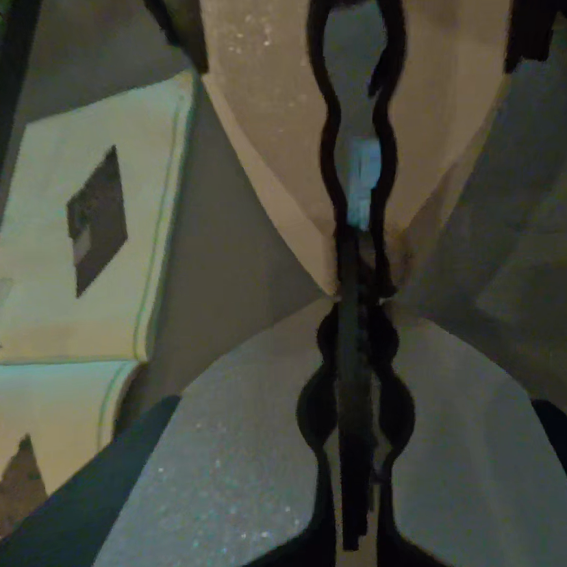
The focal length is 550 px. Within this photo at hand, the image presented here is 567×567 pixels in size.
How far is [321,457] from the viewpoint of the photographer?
0.262 feet

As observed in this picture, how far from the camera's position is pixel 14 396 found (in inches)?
14.25

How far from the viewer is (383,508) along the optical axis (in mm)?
70

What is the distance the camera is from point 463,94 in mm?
116

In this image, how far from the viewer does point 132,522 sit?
0.238 feet

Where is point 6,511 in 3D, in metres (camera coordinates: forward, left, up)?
(0.348, 0.163, -0.142)

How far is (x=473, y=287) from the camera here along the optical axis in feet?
0.794

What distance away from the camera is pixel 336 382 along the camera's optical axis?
0.342ft

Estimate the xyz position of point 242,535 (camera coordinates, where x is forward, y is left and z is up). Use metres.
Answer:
(0.069, 0.005, -0.033)

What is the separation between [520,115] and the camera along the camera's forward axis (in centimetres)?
25.9

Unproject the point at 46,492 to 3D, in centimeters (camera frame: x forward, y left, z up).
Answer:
(33.0, 13.3, -12.4)

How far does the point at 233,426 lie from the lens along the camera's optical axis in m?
0.088
